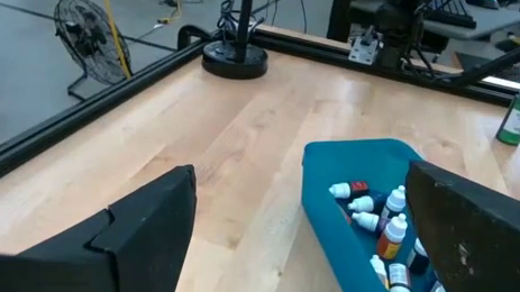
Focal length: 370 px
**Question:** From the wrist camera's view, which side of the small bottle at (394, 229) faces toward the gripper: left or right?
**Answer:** left

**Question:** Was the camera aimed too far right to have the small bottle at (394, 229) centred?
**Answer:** no

